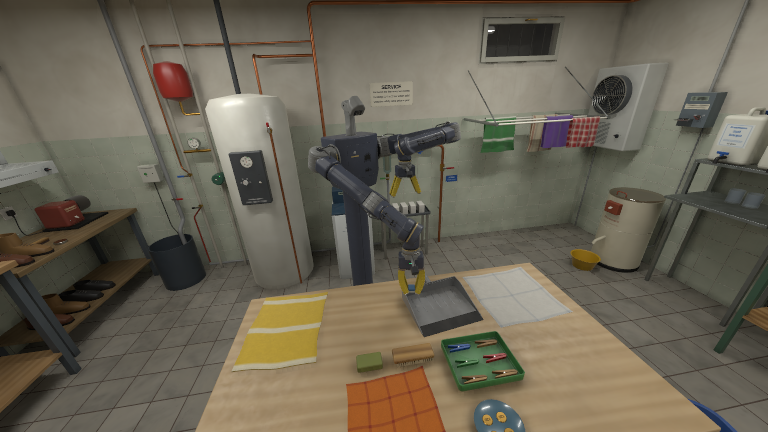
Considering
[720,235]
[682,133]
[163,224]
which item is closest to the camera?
[720,235]

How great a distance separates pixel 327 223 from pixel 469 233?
65.96 inches

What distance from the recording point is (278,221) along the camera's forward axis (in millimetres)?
2224

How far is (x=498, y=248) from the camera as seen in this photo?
294.9cm

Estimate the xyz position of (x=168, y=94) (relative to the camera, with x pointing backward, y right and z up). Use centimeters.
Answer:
(-206.3, -163.7, 92.3)

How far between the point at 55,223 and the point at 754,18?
5141 millimetres

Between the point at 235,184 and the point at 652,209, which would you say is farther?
the point at 652,209

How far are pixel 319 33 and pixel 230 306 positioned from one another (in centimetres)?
240.1

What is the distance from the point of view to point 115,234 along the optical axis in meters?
2.635

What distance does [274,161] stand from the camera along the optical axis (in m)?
2.065

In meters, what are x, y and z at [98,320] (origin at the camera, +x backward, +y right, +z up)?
(-2.213, -2.326, -0.852)

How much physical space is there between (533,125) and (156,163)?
138.19 inches

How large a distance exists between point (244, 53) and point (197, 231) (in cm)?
174.3

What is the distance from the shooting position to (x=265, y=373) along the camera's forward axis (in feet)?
2.781

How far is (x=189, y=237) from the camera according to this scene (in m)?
2.654

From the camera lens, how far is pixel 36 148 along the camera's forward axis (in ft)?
7.227

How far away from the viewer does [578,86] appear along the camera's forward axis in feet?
9.047

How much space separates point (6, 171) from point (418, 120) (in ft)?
9.726

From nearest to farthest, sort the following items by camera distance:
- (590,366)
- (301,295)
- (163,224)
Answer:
(590,366) → (301,295) → (163,224)

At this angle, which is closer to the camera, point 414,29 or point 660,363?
point 660,363

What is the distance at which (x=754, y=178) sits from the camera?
184.9 centimetres

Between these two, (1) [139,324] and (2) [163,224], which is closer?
(1) [139,324]

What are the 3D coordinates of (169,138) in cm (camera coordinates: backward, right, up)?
(-238.1, -188.1, 68.0)
